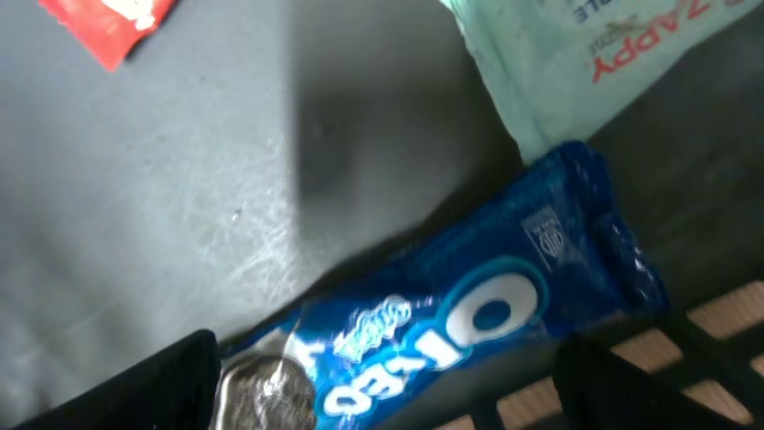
The vertical direction in the picture that takes the blue Oreo pack to the pale green soft packet is up.
to get centred horizontally in the frame, the blue Oreo pack needs to go left.
To sit at the horizontal centre of the frame, the pale green soft packet should move left.
